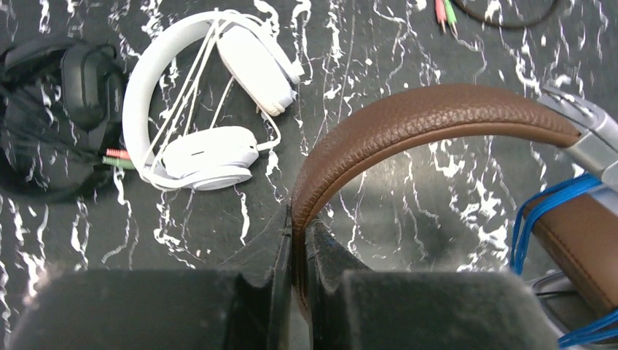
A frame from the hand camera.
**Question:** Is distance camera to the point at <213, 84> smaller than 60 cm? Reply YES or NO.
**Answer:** YES

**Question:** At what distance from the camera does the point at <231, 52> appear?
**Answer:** about 28 cm

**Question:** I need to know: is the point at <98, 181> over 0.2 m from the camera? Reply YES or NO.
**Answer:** YES

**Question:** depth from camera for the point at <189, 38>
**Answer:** about 34 cm

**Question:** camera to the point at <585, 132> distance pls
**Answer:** about 10 cm

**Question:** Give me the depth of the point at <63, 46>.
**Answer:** about 31 cm

